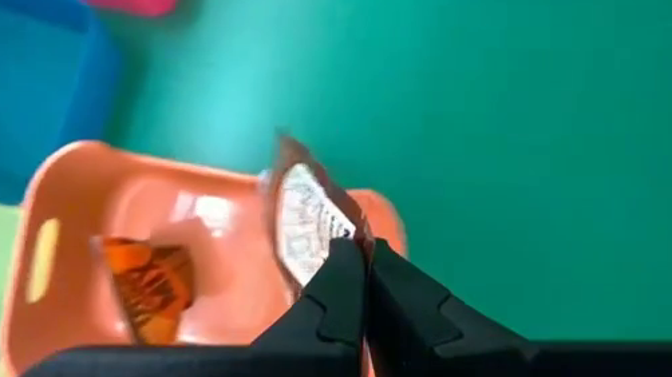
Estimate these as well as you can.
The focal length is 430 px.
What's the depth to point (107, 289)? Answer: It's about 28.0 cm away.
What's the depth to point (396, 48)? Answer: It's about 32.3 cm away.
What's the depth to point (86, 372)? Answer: It's about 3.4 cm away.
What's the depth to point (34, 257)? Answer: It's about 22.3 cm away.
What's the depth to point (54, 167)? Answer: It's about 22.0 cm away.
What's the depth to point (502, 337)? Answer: It's about 6.1 cm away.
